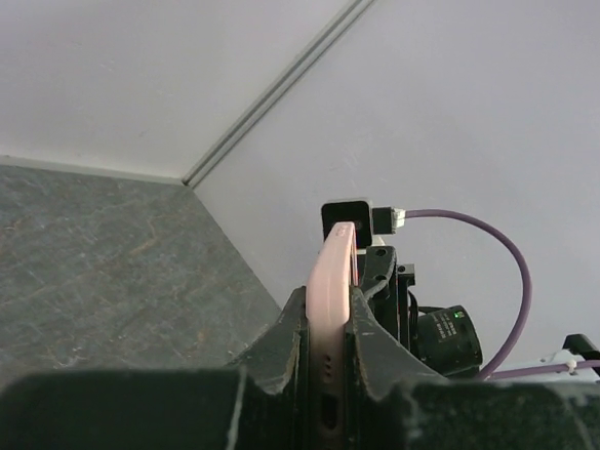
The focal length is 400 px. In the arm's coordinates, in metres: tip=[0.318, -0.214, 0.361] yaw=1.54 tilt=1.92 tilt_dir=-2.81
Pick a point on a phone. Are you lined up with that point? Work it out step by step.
Phone: pixel (330, 308)
Going straight down, the gripper lands: below the picture
Error right in the picture ≈ -0.011 m
Error up in the picture ≈ -0.035 m (measured in the arm's xy plane; from this camera angle, the point appears above the landing spot)
Picture right, in the arm's axes = (cos(yaw), sin(yaw)) = (cos(1.54), sin(1.54)) = (0.031, 1.000)
Picture up, in the arm's axes = (-sin(yaw), cos(yaw)) = (-1.000, 0.031)
Move = error right · picture right + error up · picture up = -0.011 · (0.031, 1.000) + (-0.035) · (-1.000, 0.031) = (0.035, -0.012) m
Target = tip + move = (0.318, -0.214) + (0.035, -0.012) = (0.353, -0.226) m
Length of the move = √(0.035² + (-0.012)²) = 0.037 m
Lined up (within 0.02 m)? 0.037 ≥ 0.02, so no
